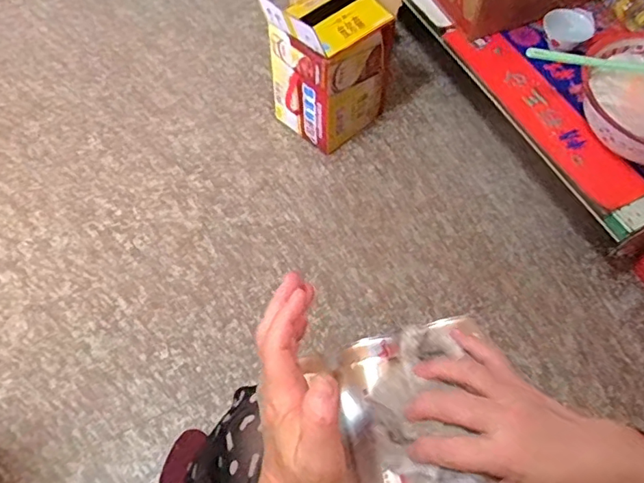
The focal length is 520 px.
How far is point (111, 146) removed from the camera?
49.20 inches

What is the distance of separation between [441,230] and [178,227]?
22.31 inches

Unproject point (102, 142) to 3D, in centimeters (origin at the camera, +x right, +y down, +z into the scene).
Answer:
(-50.5, -23.0, 125.5)

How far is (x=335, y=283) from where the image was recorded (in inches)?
41.95

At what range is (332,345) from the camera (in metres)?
1.002

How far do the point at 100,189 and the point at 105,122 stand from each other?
0.207 meters

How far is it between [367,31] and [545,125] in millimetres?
407

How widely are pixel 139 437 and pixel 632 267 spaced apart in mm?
1033

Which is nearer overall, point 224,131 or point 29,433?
point 29,433

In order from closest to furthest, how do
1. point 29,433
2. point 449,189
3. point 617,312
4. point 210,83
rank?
point 29,433
point 617,312
point 449,189
point 210,83

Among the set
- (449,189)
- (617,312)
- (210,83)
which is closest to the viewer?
(617,312)

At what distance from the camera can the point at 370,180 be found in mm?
1192

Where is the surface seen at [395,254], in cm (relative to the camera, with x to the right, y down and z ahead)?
(15.8, 2.7, 110.8)

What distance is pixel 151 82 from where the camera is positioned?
137.1cm

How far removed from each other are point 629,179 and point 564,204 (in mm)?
163

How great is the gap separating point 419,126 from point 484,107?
17.0cm

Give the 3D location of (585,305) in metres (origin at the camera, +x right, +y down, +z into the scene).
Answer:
(0.548, 0.133, 1.046)

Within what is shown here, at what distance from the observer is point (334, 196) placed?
1.179 metres

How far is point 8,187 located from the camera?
46.61 inches

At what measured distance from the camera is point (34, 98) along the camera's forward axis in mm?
1335

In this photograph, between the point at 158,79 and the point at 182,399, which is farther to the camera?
the point at 158,79

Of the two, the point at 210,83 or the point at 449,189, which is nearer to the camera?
the point at 449,189

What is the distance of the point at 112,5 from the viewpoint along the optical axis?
1.556 metres
